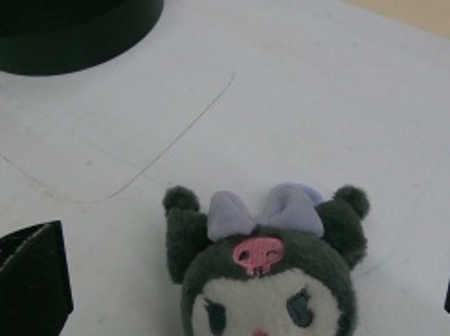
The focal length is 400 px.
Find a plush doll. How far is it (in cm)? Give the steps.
Position in the image: (259, 267)
Edge pixels: (182, 312), (355, 312)
Apparent size = 355 - 182 = 173 px
Physical size ≈ 6.0 cm
Distance from the camera = focal length × physical size / apparent size = 400 × 6.0 / 173 = 13.9 cm
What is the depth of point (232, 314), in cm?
13.0
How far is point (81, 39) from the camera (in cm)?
24.8
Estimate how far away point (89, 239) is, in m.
0.20
